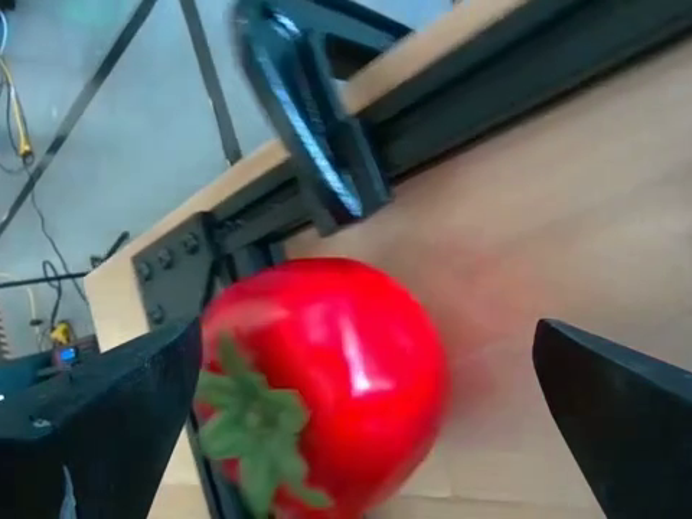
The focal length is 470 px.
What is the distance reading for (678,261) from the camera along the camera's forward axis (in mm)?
108

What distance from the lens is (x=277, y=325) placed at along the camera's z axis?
107 mm

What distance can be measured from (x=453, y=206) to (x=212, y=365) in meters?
0.081

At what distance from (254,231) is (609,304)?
108 mm

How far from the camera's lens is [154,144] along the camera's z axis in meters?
1.792

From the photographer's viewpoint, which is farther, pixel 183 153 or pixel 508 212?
pixel 183 153

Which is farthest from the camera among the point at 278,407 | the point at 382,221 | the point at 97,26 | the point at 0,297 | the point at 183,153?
the point at 0,297

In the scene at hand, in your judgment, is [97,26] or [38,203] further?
[38,203]

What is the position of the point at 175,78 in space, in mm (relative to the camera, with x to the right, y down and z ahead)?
(-619, -655, 1655)

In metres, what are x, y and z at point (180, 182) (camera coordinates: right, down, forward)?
(-0.619, -0.289, 1.716)

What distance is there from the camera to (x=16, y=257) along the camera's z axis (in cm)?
284.3

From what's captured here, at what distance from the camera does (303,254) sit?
0.579ft

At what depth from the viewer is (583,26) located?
0.101 meters

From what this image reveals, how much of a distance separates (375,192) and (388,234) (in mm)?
32

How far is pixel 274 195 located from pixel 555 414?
10.4cm

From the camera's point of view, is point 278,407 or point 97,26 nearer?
point 278,407

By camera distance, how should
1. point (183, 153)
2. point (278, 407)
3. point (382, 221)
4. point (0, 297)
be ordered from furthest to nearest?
point (0, 297) > point (183, 153) > point (382, 221) > point (278, 407)

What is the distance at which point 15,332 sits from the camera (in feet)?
9.607

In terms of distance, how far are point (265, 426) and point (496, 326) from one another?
0.071 m

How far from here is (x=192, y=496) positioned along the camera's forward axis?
0.782 ft

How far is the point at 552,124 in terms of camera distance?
0.120m

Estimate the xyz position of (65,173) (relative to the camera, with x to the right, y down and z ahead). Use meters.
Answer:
(-1.468, -0.449, 2.349)

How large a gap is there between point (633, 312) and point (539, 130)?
0.164 ft
